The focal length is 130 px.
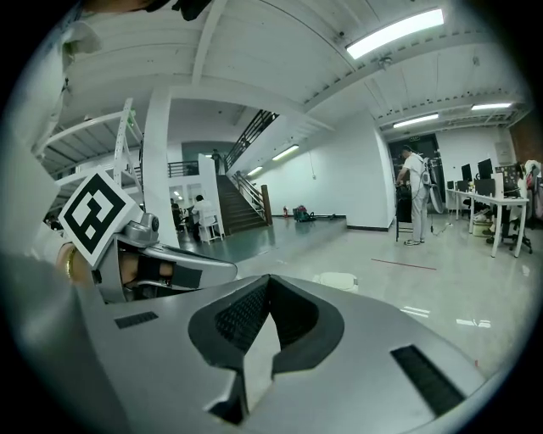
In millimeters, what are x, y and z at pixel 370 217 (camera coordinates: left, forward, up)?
(-2276, 2510, -53)

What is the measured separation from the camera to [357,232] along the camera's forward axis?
2.60m

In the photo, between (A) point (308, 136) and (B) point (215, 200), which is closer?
(B) point (215, 200)

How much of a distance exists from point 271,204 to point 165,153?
188.13 inches

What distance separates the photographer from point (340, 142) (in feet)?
9.06

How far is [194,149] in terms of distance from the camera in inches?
241.17

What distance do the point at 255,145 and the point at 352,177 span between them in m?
2.93

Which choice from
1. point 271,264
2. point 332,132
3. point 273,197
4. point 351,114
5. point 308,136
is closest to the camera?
point 271,264

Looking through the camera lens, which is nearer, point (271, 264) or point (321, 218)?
point (271, 264)

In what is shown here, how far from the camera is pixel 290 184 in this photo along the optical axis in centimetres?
453.4

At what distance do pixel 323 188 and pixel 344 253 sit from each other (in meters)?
2.13

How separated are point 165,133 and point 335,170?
11.534ft

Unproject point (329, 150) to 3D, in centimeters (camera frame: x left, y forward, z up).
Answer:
(-157.3, 305.5, 174.0)

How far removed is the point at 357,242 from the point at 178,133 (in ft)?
28.25

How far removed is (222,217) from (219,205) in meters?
0.34

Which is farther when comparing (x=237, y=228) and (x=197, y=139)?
(x=197, y=139)

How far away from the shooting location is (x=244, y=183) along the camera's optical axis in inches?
197.51

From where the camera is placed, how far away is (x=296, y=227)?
3.01 metres

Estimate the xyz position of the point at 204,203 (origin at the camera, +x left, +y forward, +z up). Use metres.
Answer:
(1.492, 2.662, 0.270)

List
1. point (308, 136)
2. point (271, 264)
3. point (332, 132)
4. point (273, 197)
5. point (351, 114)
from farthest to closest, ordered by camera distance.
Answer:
point (273, 197) > point (308, 136) > point (332, 132) > point (351, 114) > point (271, 264)

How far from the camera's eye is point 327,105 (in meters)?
2.03

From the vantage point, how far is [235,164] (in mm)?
5361

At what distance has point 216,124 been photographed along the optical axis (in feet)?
19.06
